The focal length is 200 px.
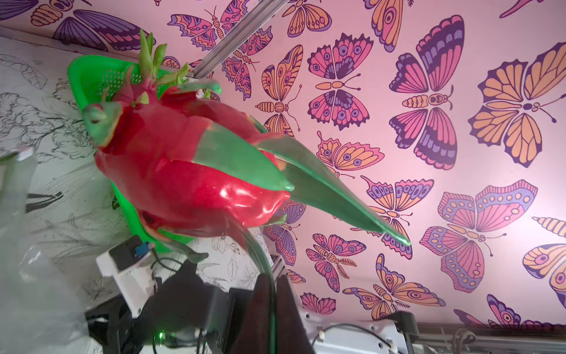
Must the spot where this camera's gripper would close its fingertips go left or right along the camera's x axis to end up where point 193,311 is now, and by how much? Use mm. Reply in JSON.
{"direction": "left", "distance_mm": 89}

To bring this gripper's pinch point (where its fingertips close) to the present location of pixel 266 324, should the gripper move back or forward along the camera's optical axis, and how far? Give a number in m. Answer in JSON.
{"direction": "back", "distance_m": 0.029}

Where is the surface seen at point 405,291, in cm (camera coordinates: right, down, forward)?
(39.8, 33.2, 59.6)

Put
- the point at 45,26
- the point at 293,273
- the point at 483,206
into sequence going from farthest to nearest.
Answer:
the point at 293,273 → the point at 483,206 → the point at 45,26

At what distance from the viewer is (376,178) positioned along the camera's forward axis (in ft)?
1.85

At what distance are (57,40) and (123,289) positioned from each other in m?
0.51

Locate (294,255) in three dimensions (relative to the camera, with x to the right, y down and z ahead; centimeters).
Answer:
(7.6, 29.1, 75.3)

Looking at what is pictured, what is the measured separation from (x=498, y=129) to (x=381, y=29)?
335 millimetres

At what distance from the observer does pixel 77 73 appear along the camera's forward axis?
0.34 m

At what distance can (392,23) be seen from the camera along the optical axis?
0.47 meters

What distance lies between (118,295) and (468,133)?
740 millimetres

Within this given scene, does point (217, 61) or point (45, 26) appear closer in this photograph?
point (45, 26)

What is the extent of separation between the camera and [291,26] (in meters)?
0.58

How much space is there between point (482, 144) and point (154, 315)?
0.68 m

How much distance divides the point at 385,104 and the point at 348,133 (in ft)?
0.36

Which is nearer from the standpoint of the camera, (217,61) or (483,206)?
(483,206)

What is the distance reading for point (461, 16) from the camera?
41.9 centimetres

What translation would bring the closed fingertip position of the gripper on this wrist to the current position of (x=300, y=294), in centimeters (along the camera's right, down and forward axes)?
(10.6, 39.9, 68.7)

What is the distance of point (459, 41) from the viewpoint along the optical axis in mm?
428

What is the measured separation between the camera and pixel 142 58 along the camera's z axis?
0.40m

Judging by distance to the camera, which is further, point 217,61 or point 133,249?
point 217,61

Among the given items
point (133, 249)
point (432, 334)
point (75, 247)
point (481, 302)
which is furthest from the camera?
point (432, 334)

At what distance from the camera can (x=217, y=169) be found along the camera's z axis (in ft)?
0.33

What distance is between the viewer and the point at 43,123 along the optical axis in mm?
353

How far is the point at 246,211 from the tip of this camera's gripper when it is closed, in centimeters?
3.7

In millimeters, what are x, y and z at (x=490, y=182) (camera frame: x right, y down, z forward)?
(499, 21, 456)

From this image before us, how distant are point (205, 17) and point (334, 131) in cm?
46.6
